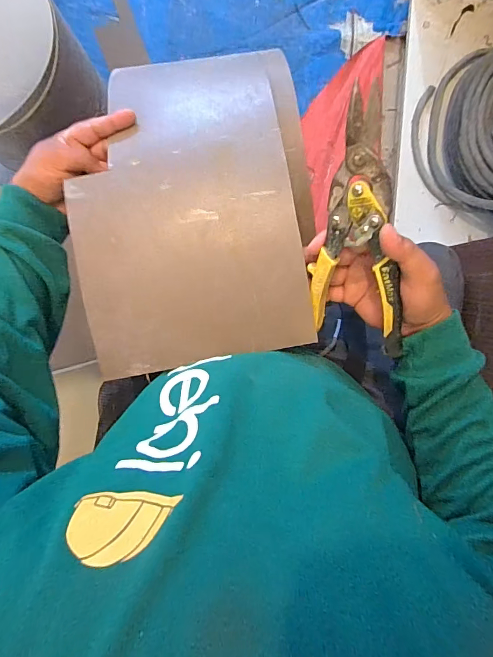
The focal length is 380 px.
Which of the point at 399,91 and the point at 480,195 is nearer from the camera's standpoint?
the point at 480,195

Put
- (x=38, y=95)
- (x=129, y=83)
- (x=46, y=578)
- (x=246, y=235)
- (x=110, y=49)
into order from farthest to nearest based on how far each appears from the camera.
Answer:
(x=110, y=49) > (x=38, y=95) > (x=129, y=83) > (x=246, y=235) > (x=46, y=578)

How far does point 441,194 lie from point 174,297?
905 mm

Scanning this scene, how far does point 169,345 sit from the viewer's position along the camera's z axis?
400mm

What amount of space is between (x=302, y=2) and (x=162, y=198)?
3.495ft

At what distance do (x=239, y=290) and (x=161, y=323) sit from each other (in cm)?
8.8

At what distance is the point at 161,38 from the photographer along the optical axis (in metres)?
1.078

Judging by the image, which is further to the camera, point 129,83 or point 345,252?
point 129,83

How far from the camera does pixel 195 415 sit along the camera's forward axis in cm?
30.8

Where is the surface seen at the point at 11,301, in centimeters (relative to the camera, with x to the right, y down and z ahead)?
(-23.5, -2.7, 38.2)

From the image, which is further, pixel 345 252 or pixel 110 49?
pixel 110 49

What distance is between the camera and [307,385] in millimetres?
345

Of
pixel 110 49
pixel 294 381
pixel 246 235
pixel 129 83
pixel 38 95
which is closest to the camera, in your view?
pixel 294 381

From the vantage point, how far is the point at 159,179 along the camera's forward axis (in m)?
0.398

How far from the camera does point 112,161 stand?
407 millimetres

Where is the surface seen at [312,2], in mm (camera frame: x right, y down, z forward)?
(187, -919, 1079)

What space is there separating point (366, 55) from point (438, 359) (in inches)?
42.29

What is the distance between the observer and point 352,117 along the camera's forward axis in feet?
1.005

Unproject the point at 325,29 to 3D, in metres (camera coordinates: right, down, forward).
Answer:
(0.222, -0.836, 1.070)

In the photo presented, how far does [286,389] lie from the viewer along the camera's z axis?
336mm

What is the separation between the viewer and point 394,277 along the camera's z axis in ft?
1.160

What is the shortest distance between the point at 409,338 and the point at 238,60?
37.2cm

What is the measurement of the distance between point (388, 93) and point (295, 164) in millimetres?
973
